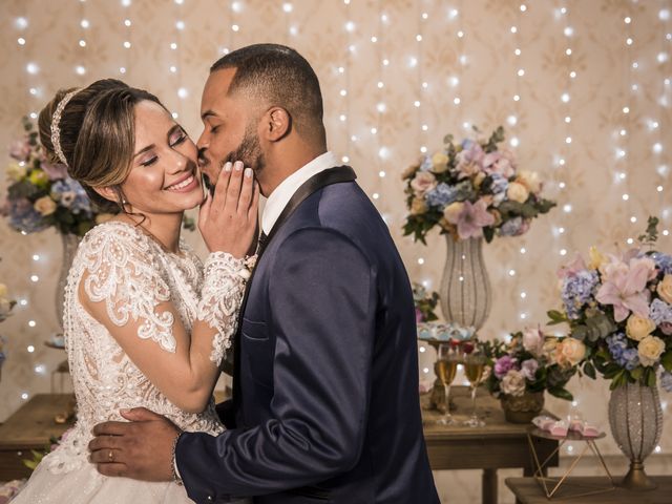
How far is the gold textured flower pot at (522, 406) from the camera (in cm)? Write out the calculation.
Edge pixels: (501, 404), (544, 404)
True size ~ 16.2 cm
Size in pixels = 544 - 501 = 43 px
Focal length ~ 830 px
Distance from the camera = focal length * true size / size in pixels = 830 * 16.2 / 43 = 312.7 cm
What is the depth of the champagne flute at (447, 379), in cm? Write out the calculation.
Edge pixels: (448, 345), (442, 424)
True size ~ 29.9 cm
Size in pixels = sqrt((448 - 442)**2 + (424 - 345)**2) = 79 px
Distance from the camera = focal length * true size / size in pixels = 830 * 29.9 / 79 = 314.1 cm
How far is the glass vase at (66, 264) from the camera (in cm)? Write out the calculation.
Edge pixels: (77, 236), (58, 326)
True size ~ 37.2 cm
Size in pixels = sqrt((77 - 58)**2 + (326 - 236)**2) = 92 px
Distance from the camera = focal length * true size / size in pixels = 830 * 37.2 / 92 = 335.6 cm
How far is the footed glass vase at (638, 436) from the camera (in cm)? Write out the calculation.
Edge pixels: (635, 383), (635, 488)
True size ~ 34.6 cm
Size in pixels = 488 - 383 = 105 px
Distance from the camera = focal length * true size / size in pixels = 830 * 34.6 / 105 = 273.5 cm
